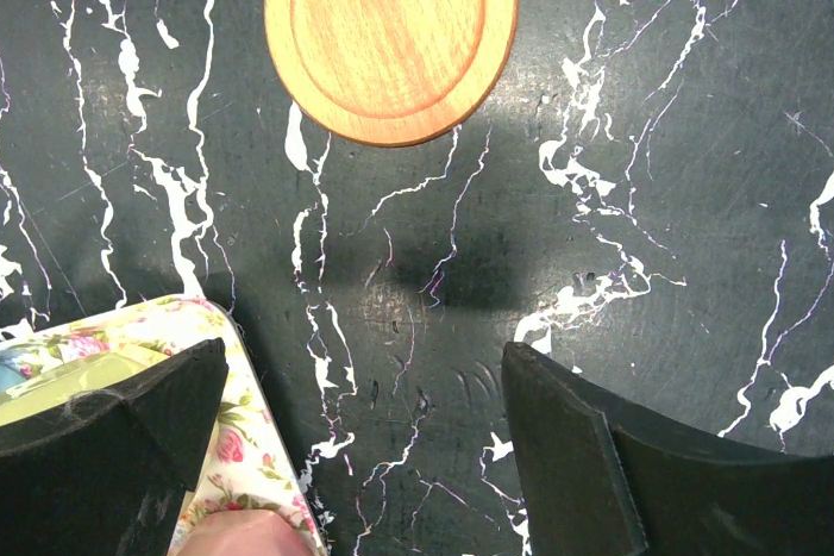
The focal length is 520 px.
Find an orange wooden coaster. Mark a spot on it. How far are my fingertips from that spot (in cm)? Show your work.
Where the fingertips would meet: pixel (359, 352), depth ≈ 14.9 cm
Orange wooden coaster: pixel (390, 64), depth ≈ 18.6 cm
Ahead = object depth - fingertip depth = 18.6 - 14.9 = 3.7 cm
Right of the fingertips ≈ 0.9 cm
Down from the fingertips ≈ -9.9 cm
Straight-line distance = √(ahead² + right² + down²) = √(3.7² + 0.9² + (-9.9)²) = 10.6 cm
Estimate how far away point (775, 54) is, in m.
0.173
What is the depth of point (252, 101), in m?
0.203
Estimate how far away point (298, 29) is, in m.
0.187
